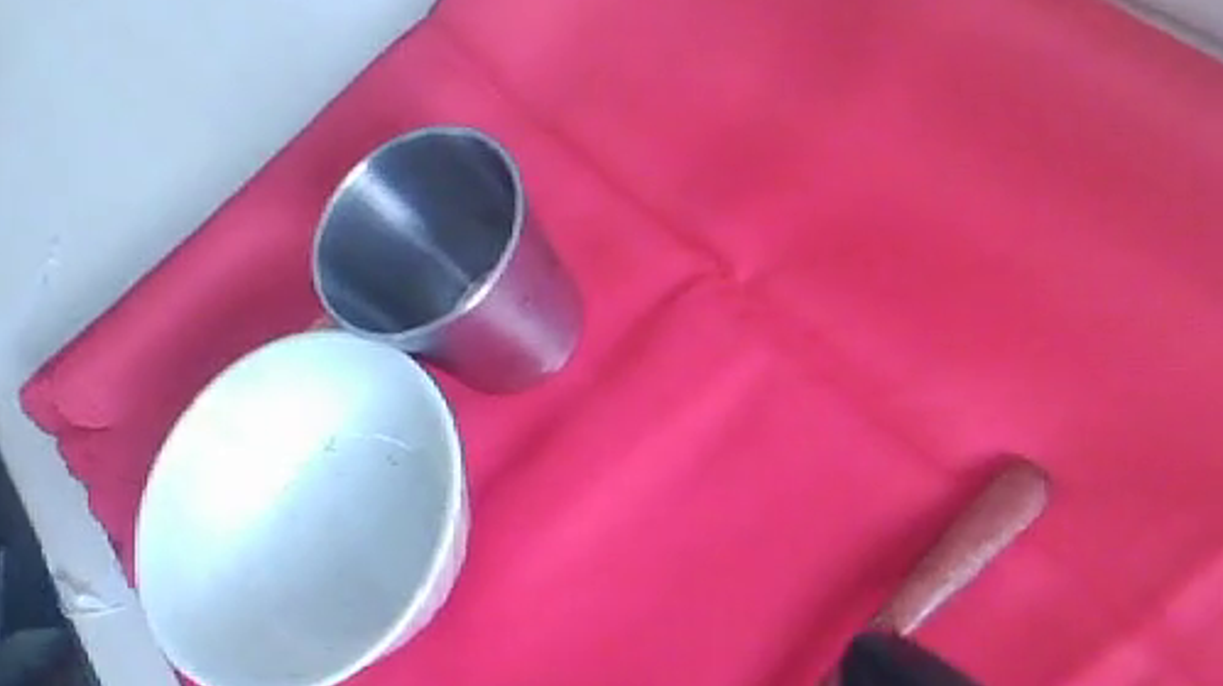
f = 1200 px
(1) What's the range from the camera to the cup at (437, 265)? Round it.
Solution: 18 in, roughly.
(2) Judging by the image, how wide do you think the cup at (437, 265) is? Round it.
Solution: I'd estimate 3 in.
